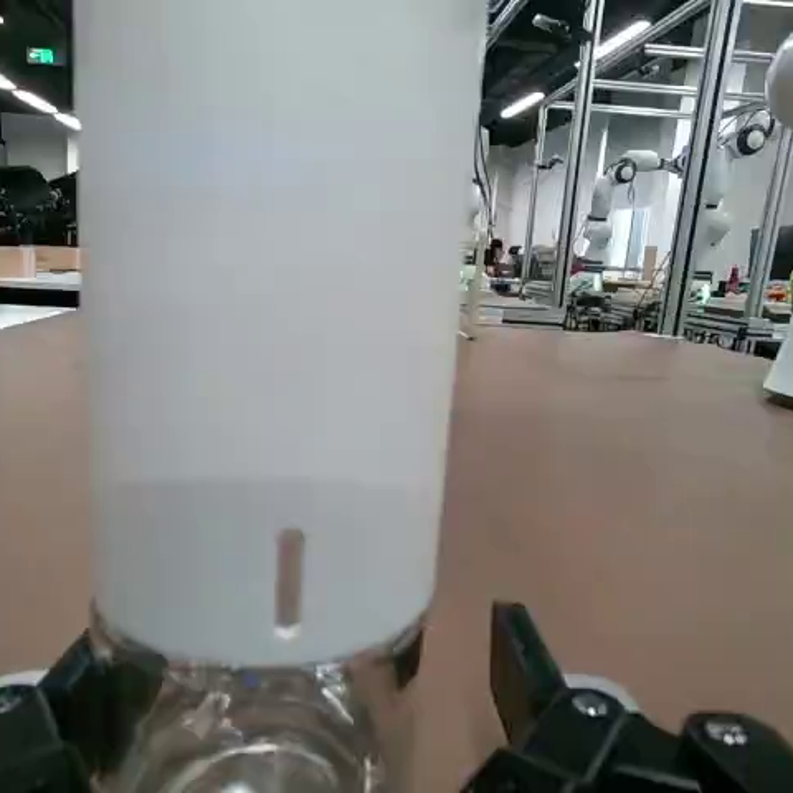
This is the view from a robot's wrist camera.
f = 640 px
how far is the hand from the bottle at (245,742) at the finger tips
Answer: approx 0.053 m
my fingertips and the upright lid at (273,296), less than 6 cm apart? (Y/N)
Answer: N
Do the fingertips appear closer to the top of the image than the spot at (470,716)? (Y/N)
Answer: Y
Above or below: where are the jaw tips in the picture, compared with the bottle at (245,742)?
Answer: above
